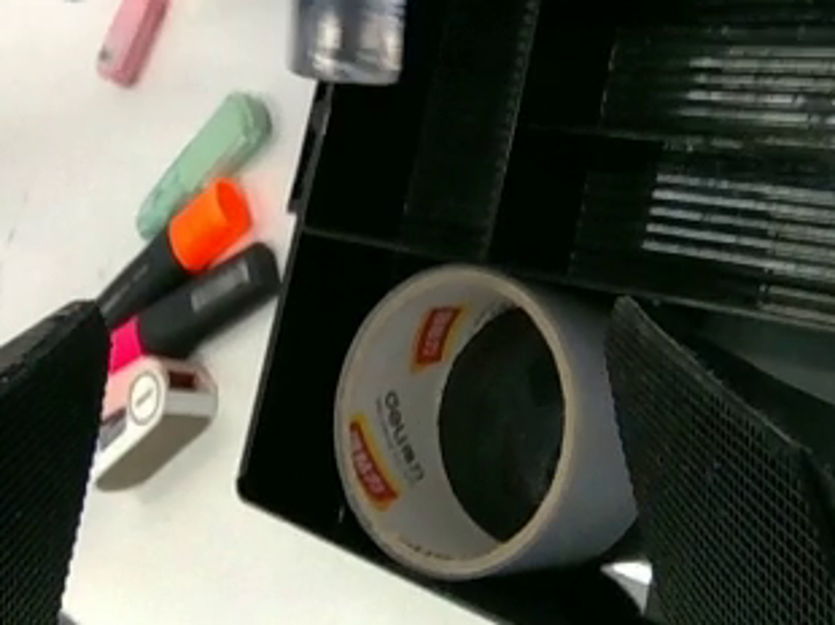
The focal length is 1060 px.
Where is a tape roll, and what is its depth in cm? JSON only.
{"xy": [480, 453], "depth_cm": 33.6}
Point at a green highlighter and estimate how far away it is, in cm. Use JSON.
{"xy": [241, 127], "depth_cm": 44.3}
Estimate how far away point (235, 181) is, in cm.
45.3
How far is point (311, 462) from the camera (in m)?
0.350
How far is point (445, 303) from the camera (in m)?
0.323
